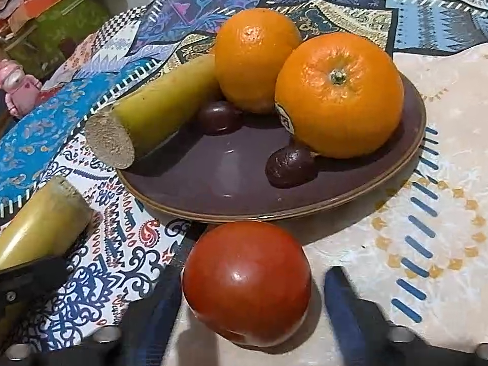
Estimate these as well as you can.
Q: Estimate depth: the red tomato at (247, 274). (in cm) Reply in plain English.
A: The red tomato at (247, 274) has a depth from the camera of 9.2 cm.
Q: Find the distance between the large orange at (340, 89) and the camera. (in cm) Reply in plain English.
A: From where the picture was taken, the large orange at (340, 89) is about 12.5 cm away.
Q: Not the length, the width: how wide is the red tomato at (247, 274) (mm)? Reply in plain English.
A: The width of the red tomato at (247, 274) is 42 mm.
